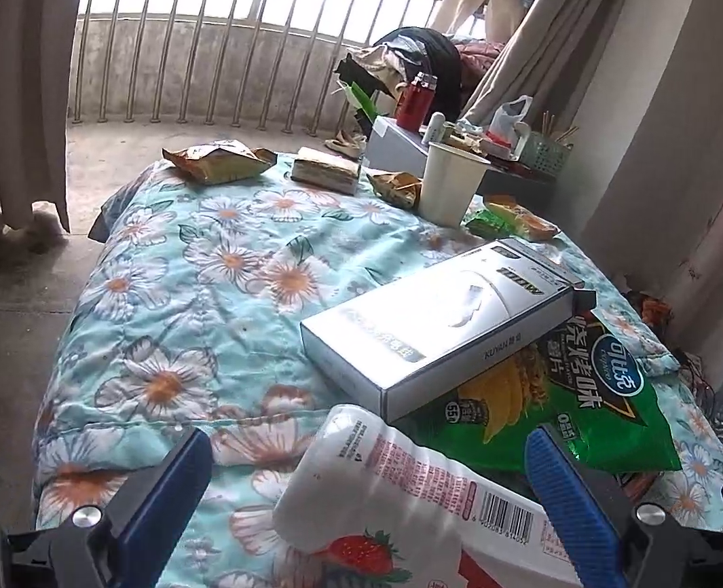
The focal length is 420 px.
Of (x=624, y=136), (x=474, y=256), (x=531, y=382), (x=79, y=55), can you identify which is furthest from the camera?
(x=79, y=55)

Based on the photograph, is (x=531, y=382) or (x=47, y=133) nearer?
(x=531, y=382)

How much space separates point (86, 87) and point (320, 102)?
132.5 centimetres

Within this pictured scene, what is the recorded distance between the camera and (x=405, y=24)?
6.546ft

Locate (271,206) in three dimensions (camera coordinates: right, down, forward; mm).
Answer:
(-83, -81, 375)

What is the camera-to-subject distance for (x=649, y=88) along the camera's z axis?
103.5cm

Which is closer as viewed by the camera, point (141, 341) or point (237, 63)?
point (141, 341)

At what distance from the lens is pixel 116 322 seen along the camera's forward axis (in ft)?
0.734

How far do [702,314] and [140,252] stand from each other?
195.4 cm

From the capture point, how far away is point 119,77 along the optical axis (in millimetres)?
1682

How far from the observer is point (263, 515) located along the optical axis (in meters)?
0.172

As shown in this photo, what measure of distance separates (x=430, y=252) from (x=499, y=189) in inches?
37.14

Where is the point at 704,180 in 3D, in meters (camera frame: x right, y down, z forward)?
(1.509, -0.537, 1.335)

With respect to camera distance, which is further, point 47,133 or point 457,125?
point 457,125

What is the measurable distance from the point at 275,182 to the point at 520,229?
12.60 inches

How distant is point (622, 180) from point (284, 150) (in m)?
1.527

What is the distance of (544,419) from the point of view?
24.6 cm

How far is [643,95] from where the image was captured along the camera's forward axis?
3.495 ft

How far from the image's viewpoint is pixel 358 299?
264 millimetres

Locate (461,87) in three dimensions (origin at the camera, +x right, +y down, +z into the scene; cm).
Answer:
(40.2, -85.5, 153.4)

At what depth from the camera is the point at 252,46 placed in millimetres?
1855

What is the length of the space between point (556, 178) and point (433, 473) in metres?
1.459

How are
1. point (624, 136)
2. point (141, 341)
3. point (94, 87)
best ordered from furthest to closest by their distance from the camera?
point (94, 87), point (624, 136), point (141, 341)
